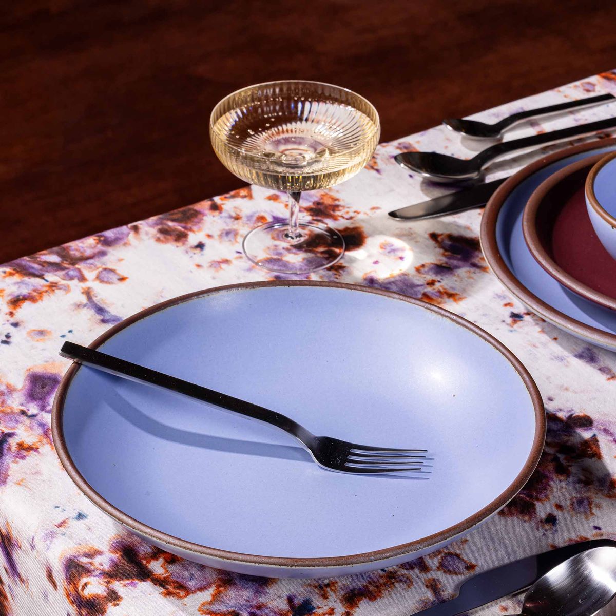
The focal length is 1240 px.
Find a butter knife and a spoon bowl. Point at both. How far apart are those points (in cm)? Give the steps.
Butter knife: at (449, 202), depth ≈ 84.9 cm
Spoon bowl: at (440, 166), depth ≈ 87.4 cm
Offset in the image plane ≈ 2.8 cm
Depth offset = 87.4 − 84.9 = 2.5 cm
Straight-line distance = √(offset in the image plane² + depth offset²) = √(2.8² + 2.5²) = 3.8 cm
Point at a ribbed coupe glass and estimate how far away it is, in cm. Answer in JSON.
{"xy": [294, 160], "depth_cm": 84.5}
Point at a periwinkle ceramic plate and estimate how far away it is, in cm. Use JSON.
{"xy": [329, 395], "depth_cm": 68.3}
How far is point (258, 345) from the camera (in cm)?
69.9
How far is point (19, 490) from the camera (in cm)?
64.4
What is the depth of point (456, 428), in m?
0.652
